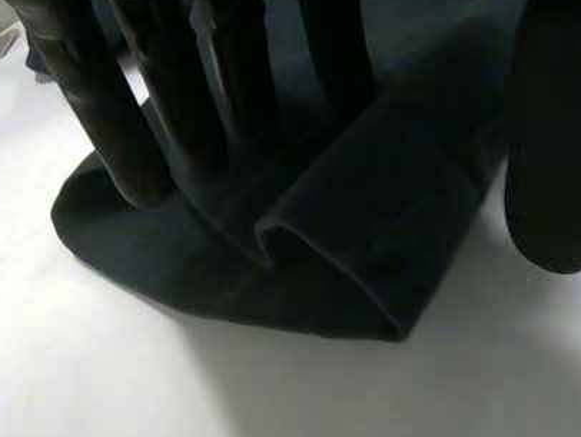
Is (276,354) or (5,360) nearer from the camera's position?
(276,354)

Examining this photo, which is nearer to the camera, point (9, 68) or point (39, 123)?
point (39, 123)

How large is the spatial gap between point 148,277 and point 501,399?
12.3cm

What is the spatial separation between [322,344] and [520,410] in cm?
5.2

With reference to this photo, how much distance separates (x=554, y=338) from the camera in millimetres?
126

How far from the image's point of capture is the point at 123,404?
0.164 m

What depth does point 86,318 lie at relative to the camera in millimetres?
201

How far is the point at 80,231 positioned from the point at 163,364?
8.3 cm

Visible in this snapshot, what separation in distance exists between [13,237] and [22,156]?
0.088 metres

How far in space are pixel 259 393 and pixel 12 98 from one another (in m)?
0.382

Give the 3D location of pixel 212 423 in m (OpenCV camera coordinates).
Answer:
(-0.020, 0.054, 0.146)

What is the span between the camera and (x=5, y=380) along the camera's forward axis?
19.6cm

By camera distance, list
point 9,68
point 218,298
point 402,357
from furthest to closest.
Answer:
point 9,68 > point 218,298 > point 402,357

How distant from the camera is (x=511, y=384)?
123mm

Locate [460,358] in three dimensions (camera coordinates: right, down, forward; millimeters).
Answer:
(40, 33, 131)

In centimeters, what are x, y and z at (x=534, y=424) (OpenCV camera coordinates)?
(5.2, 4.4, 11.6)

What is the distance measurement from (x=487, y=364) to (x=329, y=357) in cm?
4.0

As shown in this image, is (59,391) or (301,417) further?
(59,391)

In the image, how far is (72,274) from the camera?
225 millimetres

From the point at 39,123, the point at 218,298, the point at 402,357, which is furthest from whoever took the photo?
the point at 39,123

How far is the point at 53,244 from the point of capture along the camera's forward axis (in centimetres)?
24.7

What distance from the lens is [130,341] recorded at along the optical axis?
182 millimetres

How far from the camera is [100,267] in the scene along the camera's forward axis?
213 mm
